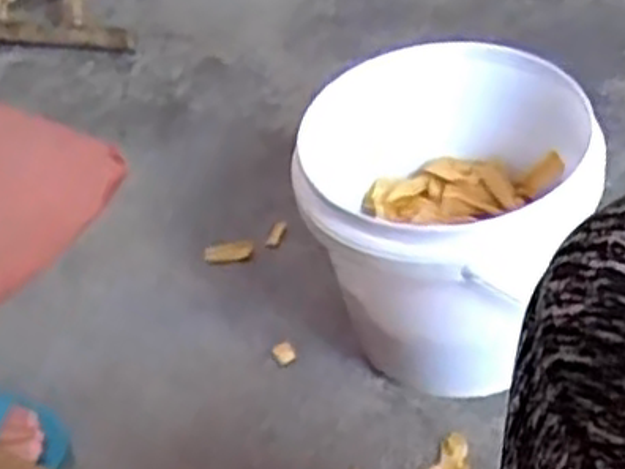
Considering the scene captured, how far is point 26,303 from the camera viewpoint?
1052 mm

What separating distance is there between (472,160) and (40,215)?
0.500 m

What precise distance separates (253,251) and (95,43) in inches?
17.82

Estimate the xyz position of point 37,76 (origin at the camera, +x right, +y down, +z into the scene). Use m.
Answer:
(-0.356, -0.205, 1.341)

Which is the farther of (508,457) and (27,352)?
(27,352)

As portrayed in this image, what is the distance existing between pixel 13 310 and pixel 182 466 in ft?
0.878

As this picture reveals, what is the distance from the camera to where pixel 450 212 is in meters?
0.910

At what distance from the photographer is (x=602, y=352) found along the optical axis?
39.8 centimetres

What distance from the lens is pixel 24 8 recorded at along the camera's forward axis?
4.681 feet

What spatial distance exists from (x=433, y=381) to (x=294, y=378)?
128mm

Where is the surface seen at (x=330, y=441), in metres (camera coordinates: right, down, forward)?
(0.017, 0.182, 0.890)

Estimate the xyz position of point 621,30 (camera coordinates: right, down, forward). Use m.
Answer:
(0.395, -0.261, 1.259)

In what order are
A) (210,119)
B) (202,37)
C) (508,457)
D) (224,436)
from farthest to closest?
1. (202,37)
2. (210,119)
3. (224,436)
4. (508,457)

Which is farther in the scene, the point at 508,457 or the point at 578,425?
the point at 508,457

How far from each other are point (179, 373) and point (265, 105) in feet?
1.303

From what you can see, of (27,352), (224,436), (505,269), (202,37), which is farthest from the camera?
(202,37)

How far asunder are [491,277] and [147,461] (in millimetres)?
366

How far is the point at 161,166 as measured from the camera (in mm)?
1173

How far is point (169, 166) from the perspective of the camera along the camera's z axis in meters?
1.171

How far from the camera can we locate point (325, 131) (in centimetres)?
99.1

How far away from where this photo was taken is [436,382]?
2.936ft

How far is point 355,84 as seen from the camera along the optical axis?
0.956 metres

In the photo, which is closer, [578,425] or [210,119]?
[578,425]
